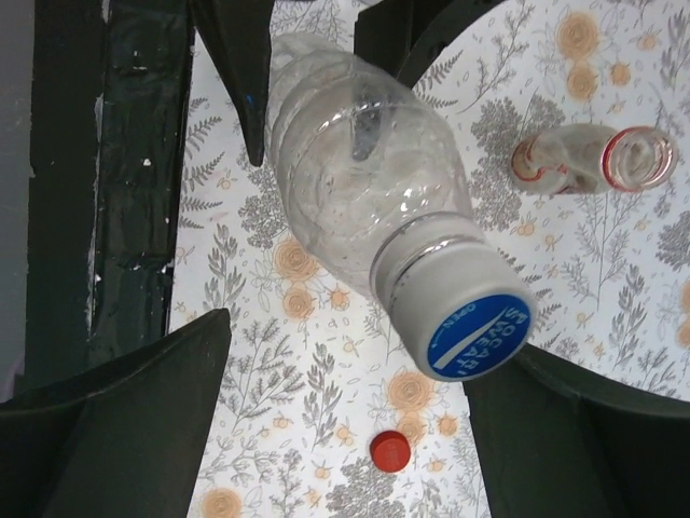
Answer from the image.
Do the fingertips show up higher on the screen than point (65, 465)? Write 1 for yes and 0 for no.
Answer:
1.
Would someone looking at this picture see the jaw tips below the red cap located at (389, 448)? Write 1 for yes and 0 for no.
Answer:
0.
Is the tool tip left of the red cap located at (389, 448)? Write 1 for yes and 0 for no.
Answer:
1
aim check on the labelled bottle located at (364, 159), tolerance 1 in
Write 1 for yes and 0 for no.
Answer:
0
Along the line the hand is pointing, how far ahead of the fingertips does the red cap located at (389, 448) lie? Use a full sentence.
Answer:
Moving straight along its axis, the tool tip reaches the level of the red cap located at (389, 448) after 4.7 cm.
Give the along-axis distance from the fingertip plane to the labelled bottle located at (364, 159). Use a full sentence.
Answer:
Along the gripper's pointing direction, the labelled bottle located at (364, 159) lies ahead of the fingertips by 1.6 cm.
